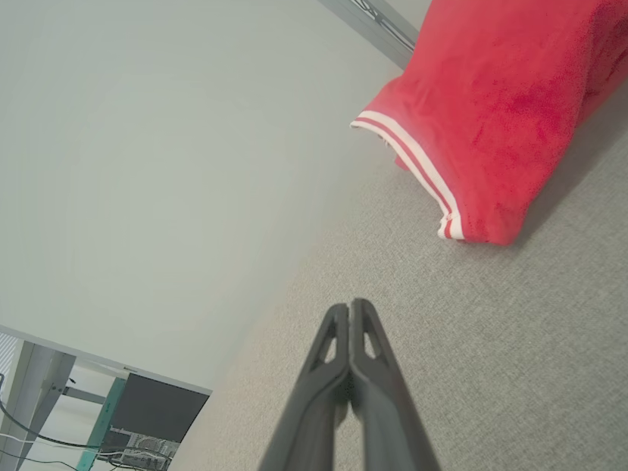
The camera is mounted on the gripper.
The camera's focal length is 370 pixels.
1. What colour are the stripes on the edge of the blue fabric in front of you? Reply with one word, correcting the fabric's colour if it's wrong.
Red
2. Which has the larger distance to the camera, the surface at (x=106, y=433) or the surface at (x=556, y=328)?
surface at (x=106, y=433)
3. Quick one: the red garment at (x=513, y=90) or the surface at (x=172, y=113), which is farther out from the camera?
surface at (x=172, y=113)
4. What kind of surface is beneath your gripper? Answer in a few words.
A grey, textured surface
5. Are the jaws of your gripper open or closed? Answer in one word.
Closed
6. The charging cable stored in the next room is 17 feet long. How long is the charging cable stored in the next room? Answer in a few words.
17 feet
